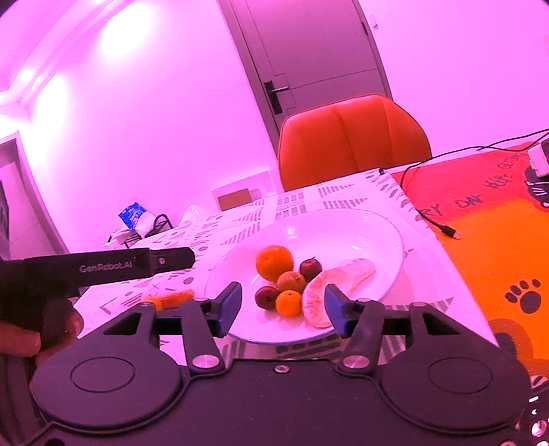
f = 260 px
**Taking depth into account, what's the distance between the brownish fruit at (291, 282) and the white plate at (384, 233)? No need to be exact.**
My estimate is 109 millimeters.

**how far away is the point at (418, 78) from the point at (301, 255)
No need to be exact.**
Best guess: 1261 millimeters.

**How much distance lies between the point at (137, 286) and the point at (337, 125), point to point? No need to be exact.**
The distance is about 710 millimeters.

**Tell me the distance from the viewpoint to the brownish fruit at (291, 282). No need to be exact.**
The camera is 251 millimeters from the brownish fruit at (291, 282).

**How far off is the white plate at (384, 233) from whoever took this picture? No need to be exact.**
Around 252 millimeters.

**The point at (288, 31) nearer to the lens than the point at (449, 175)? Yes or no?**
no

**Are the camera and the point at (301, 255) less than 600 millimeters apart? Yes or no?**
yes

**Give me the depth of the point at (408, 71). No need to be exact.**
Depth: 1083 millimeters.

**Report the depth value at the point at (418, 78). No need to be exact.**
Approximately 1019 millimeters.

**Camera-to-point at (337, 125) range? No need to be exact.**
Roughly 758 millimeters.

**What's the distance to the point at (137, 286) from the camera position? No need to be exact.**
It's about 388 millimeters away.

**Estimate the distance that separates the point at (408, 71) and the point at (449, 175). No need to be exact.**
Approximately 1087 millimeters.

